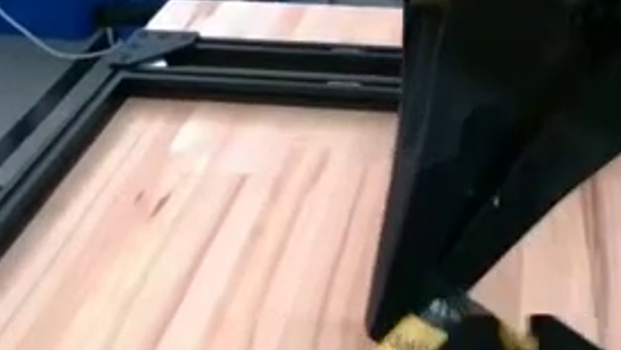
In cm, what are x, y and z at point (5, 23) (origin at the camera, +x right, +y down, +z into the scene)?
(-97.0, -48.6, 264.7)

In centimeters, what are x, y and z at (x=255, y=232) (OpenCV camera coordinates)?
(-3.4, 4.0, 51.1)

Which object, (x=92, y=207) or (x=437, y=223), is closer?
(x=437, y=223)

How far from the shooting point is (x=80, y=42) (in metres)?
2.540

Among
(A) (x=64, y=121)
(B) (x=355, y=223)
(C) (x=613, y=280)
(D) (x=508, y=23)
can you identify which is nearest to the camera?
(D) (x=508, y=23)

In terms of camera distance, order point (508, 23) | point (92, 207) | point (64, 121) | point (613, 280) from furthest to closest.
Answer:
1. point (64, 121)
2. point (92, 207)
3. point (613, 280)
4. point (508, 23)

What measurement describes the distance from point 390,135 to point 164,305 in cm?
22.0

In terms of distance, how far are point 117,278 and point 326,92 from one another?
0.753ft

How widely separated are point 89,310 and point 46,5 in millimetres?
2238

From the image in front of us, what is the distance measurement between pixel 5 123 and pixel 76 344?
196.7cm

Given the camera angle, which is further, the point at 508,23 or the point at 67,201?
the point at 67,201

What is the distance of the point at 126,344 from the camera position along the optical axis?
448mm

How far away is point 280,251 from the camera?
1.626 feet

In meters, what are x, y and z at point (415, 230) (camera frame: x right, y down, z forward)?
(0.020, 0.010, 0.137)

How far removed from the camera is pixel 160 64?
67.0cm

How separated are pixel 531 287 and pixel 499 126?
33.4 cm

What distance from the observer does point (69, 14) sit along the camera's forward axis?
250.5 cm

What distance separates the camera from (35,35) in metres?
2.594

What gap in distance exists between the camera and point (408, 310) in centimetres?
14.1

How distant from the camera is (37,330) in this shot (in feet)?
1.530

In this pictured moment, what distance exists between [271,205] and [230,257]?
2.19 inches

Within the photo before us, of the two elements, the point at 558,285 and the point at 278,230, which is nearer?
the point at 558,285

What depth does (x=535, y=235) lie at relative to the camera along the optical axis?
477 millimetres
